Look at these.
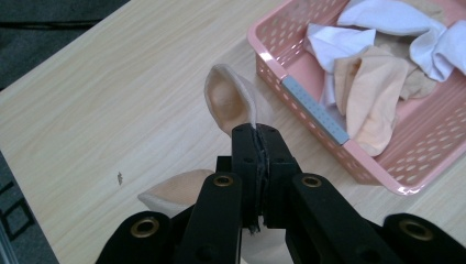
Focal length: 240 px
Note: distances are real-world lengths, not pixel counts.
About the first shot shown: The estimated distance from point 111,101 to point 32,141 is 4.7 in.
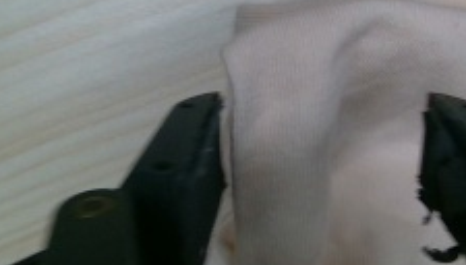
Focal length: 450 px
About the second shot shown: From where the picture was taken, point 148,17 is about 6.2 in away.
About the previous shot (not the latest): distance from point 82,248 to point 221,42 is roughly 12.4 in
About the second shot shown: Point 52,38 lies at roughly 6.4 in from the camera.
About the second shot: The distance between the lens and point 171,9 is 6.2 in.
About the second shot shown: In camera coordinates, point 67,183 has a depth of 6.4 in.
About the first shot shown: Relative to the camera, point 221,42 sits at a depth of 13.2 in.
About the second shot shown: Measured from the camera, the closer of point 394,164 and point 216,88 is point 394,164.
